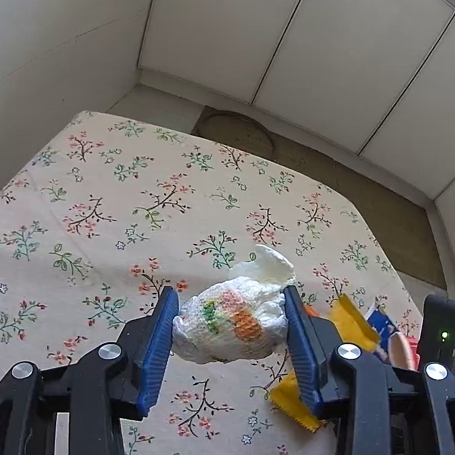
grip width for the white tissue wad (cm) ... 3.3
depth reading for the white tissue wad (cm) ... 10.1
